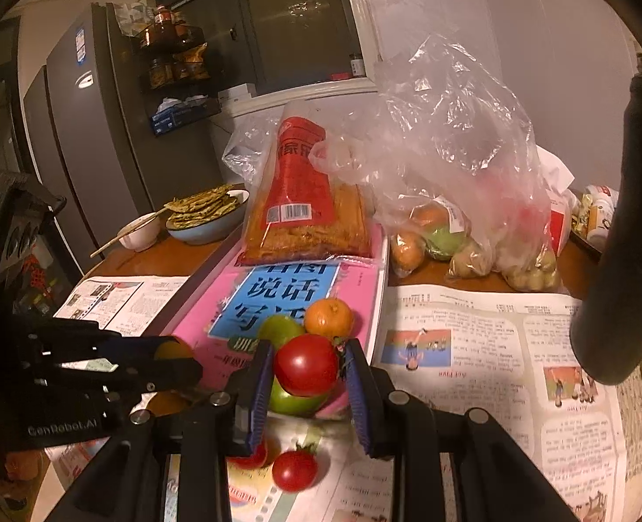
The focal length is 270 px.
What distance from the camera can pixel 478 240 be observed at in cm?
25.8

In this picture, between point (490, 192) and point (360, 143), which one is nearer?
point (490, 192)

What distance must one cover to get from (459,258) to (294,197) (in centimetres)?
21.0

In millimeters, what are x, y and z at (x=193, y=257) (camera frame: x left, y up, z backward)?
(225, 8, -440)

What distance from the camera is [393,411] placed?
7.2 centimetres

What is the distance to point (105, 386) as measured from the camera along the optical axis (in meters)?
0.08

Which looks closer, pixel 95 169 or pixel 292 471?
pixel 292 471

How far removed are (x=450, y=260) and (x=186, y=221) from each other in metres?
0.47

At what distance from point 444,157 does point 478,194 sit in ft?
0.16

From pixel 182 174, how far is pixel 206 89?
52.9cm

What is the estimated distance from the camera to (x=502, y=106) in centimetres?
19.2

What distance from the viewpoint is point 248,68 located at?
3.766 feet

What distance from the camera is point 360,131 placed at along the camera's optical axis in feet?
0.98

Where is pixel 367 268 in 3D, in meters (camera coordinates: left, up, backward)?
(-0.055, -0.009, -0.318)

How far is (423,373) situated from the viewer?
19.6cm

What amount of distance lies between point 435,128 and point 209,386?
32.6cm

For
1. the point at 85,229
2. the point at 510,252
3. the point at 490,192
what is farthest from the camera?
the point at 85,229

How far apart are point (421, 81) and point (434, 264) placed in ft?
0.72

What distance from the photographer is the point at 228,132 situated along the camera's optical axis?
1.28m

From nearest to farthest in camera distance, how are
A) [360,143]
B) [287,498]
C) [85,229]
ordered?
[287,498], [360,143], [85,229]

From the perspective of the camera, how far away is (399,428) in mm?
67

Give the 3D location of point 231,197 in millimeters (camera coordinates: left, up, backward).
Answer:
(193, 139, -553)

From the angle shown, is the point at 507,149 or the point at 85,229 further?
the point at 85,229
